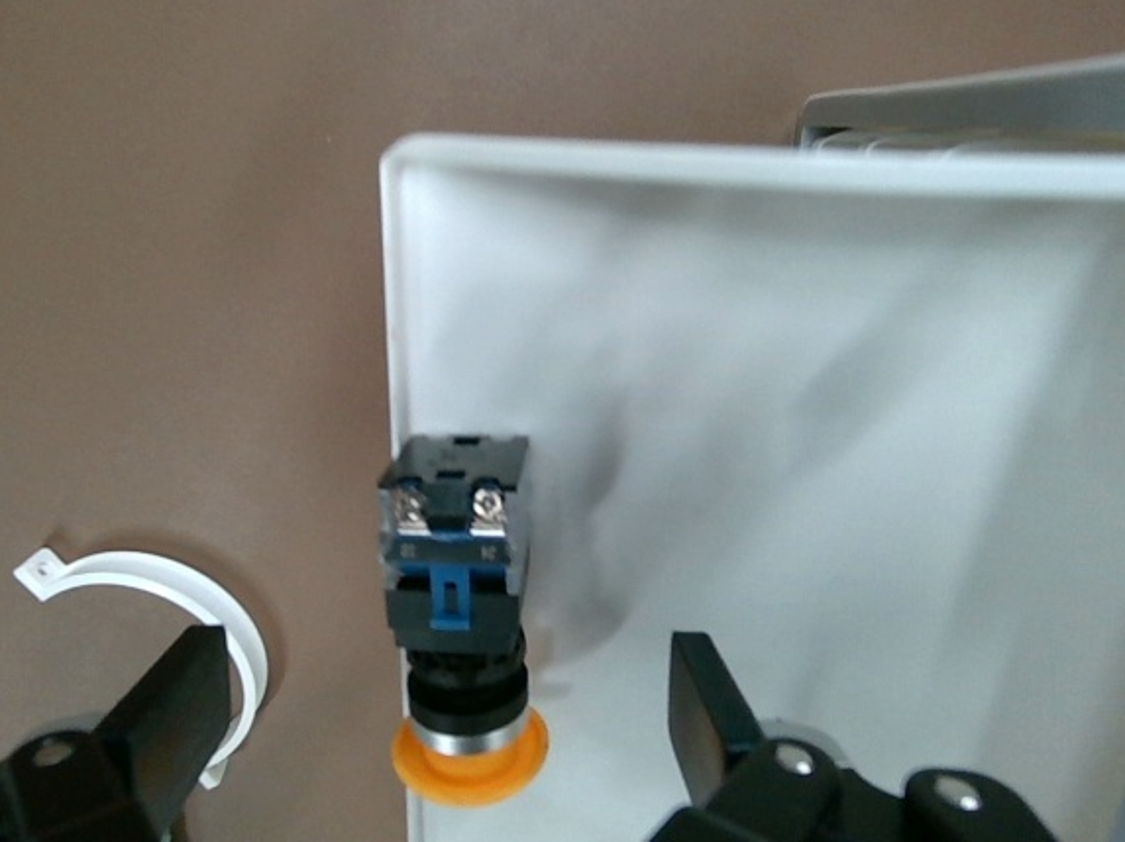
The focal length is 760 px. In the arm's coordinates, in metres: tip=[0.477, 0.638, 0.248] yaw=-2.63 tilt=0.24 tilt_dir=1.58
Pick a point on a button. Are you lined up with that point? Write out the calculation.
Button: pixel (454, 632)
Spot straight below the gripper: (459, 637)
Gap right in the image ≈ -0.002 m
Gap up in the image ≈ 0.001 m
Image right, in the arm's axes = (cos(yaw), sin(yaw)) = (cos(-2.63), sin(-2.63)) = (-0.872, -0.490)
Image up, in the arm's axes = (-sin(yaw), cos(yaw)) = (0.490, -0.872)
Move = gap right * image right + gap up * image up = -0.002 * (-0.872, -0.490) + 0.001 * (0.490, -0.872) = (0.002, 0.000) m
Target = tip + move = (0.477, 0.638) + (0.002, 0.000) = (0.479, 0.638) m
Distance to move = sqrt(0.002^2 + 0.000^2) = 0.002 m
Lined up (within 0.02 m)? 0.002 < 0.02, so yes
